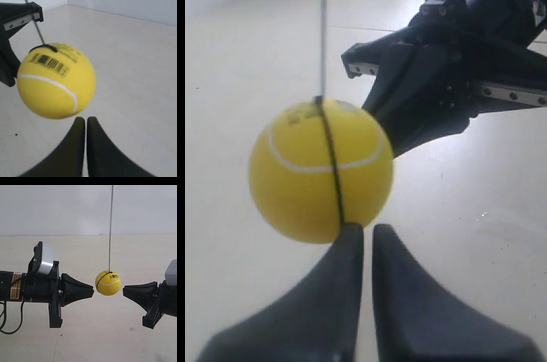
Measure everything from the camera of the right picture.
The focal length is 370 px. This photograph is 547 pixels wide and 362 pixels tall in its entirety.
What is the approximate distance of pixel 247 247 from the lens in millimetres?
308

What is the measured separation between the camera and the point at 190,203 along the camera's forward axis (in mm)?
350

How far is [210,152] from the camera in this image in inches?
16.17

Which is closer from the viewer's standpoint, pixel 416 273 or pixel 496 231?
pixel 416 273

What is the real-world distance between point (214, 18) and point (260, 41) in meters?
0.182

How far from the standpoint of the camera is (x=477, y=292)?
0.268 m

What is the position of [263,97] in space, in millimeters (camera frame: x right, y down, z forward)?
(-139, -112, 500)

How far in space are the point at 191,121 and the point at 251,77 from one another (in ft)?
0.422

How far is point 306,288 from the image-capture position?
7.8cm

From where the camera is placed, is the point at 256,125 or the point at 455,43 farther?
the point at 256,125

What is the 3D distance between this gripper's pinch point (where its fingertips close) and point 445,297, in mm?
52

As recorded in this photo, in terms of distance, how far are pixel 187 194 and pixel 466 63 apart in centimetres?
29.3

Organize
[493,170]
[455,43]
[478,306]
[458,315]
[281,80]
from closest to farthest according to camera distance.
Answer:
[458,315]
[455,43]
[478,306]
[493,170]
[281,80]

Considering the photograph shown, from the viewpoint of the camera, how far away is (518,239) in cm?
30.1

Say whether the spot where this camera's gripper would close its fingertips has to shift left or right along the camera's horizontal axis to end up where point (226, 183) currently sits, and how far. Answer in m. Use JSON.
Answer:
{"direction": "left", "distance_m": 0.141}

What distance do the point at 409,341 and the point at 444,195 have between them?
29.6 centimetres

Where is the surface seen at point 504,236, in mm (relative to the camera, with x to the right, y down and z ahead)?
(113, 45, 304)

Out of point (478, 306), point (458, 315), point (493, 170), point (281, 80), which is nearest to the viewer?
point (458, 315)

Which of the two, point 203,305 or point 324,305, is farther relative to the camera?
point 203,305

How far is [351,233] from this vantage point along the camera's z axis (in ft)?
0.355

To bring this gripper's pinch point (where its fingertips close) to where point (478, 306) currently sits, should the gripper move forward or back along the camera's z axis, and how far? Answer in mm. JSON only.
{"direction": "forward", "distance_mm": 139}

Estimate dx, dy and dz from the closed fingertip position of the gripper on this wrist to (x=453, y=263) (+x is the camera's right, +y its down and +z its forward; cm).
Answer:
(6.3, 3.7, 16.6)

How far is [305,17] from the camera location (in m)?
0.754

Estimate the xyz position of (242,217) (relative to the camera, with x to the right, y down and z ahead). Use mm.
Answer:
(-109, 32, 334)

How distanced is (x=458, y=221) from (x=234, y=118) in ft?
0.990

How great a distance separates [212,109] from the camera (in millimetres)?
483

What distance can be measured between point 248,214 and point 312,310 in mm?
283
